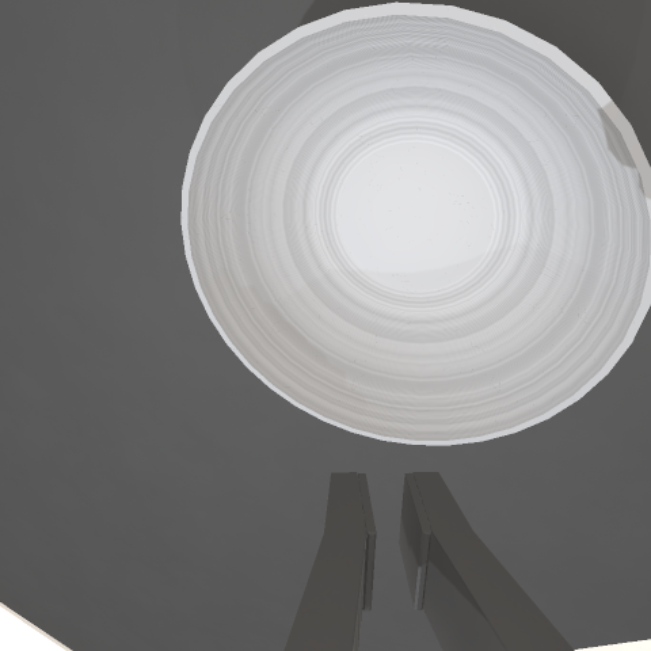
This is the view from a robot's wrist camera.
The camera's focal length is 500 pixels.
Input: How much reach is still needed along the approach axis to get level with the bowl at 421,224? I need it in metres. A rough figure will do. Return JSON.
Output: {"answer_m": 0.15}
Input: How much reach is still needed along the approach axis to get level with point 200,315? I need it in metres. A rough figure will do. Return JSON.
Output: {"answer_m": 0.22}
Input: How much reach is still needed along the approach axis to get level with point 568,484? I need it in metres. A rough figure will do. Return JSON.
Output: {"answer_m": 0.16}
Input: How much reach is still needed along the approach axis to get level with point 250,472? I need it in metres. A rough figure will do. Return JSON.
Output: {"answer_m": 0.25}
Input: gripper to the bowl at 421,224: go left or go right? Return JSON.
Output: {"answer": "right"}
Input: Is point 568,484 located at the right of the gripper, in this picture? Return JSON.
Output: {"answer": true}
